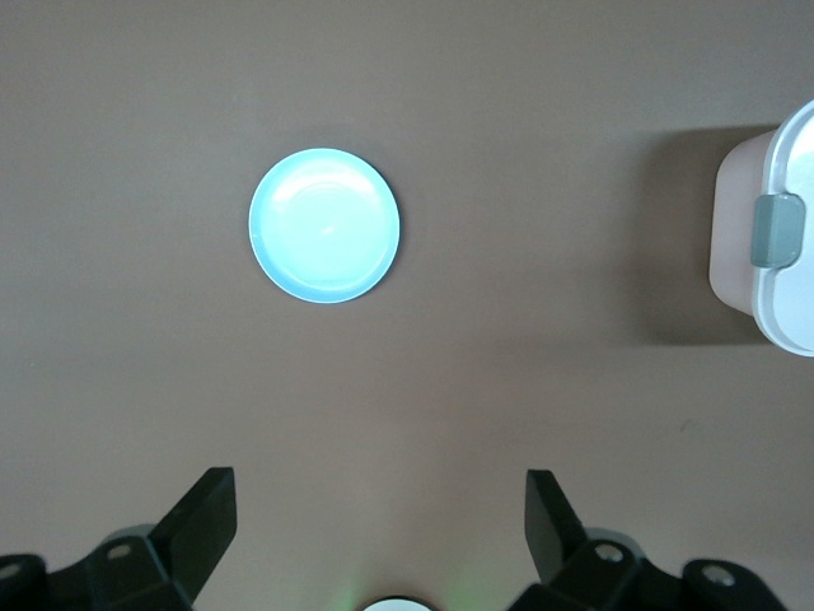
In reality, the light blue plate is nineteen centimetres wide.
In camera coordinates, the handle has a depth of forty-three centimetres.
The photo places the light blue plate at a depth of sixty-one centimetres.
